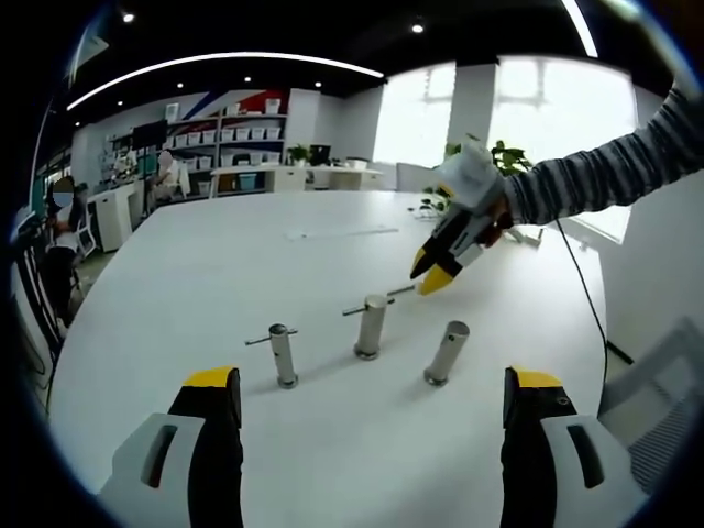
Query: Distance to point x=360, y=123 exceeds distance to point x=395, y=102 by how much, in inches?
Result: 38.1 in.
Query: How far from point x=253, y=271 is point x=197, y=234, in inches?
Result: 10.1 in.
Query: What's the depth to point x=197, y=234, in inches?
Result: 17.2 in.
Query: Estimate the camera's range to point x=343, y=226. (Unit: inches)
Result: 23.0 in.
